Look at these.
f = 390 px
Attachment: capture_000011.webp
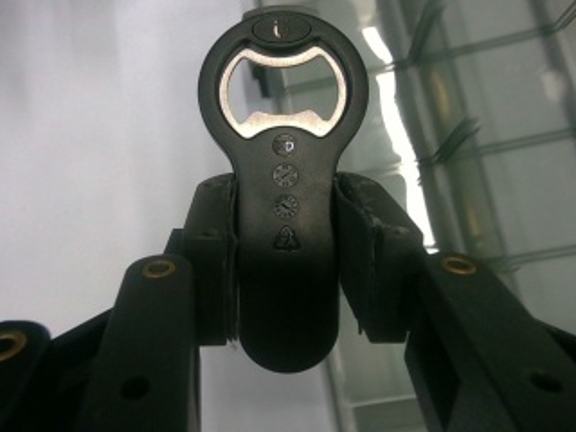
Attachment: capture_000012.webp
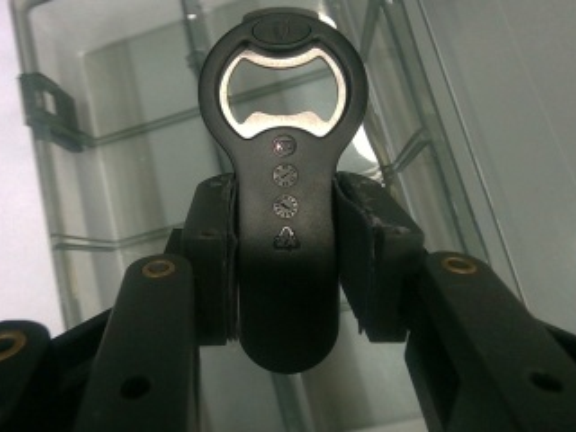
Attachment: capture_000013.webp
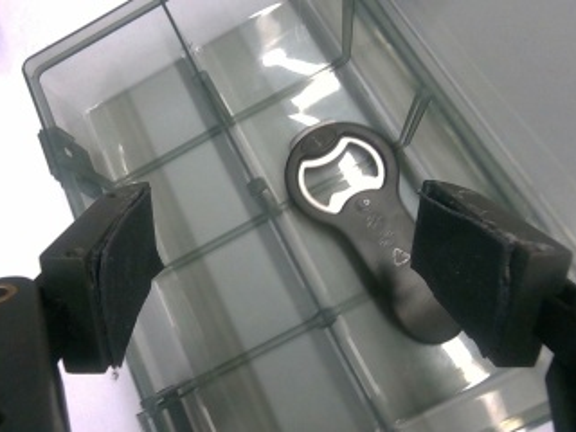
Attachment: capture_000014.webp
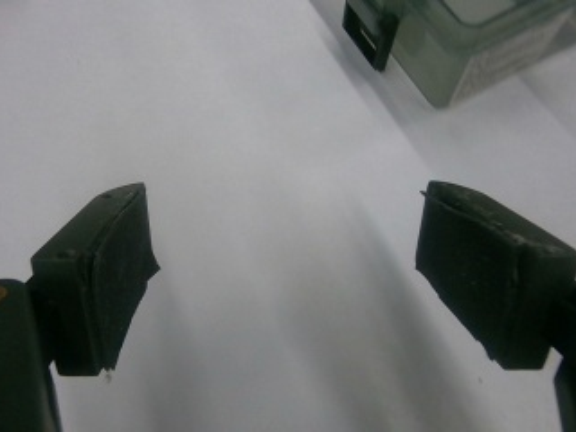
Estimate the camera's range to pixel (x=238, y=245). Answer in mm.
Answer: 140 mm
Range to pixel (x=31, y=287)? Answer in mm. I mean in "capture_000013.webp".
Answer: 66 mm
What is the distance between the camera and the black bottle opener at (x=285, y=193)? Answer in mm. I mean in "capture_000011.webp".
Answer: 89 mm
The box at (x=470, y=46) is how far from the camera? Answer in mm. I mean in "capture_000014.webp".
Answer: 115 mm
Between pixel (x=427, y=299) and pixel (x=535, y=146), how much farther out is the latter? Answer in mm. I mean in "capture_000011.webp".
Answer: 106 mm
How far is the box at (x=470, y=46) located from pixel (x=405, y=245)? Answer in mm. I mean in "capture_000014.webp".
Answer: 63 mm
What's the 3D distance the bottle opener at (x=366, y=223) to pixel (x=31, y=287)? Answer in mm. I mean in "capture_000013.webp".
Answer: 119 mm
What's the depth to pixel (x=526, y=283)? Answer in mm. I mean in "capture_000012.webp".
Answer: 156 mm
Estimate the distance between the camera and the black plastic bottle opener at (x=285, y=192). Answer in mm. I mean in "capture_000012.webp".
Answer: 89 mm
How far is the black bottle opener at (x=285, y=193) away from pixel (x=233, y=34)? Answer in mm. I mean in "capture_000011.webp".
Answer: 40 mm
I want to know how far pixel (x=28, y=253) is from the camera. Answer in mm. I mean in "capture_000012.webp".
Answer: 172 mm
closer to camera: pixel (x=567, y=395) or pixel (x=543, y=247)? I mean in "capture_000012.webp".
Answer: pixel (x=567, y=395)
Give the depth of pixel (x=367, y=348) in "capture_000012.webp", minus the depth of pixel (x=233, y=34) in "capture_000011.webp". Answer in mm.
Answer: 66 mm
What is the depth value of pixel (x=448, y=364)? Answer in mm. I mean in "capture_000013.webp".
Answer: 153 mm
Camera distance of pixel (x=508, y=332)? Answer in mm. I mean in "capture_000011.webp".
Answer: 59 mm
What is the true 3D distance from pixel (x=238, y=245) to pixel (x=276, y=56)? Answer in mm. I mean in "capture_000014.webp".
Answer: 84 mm
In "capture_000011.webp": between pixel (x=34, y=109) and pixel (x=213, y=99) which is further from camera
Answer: pixel (x=34, y=109)
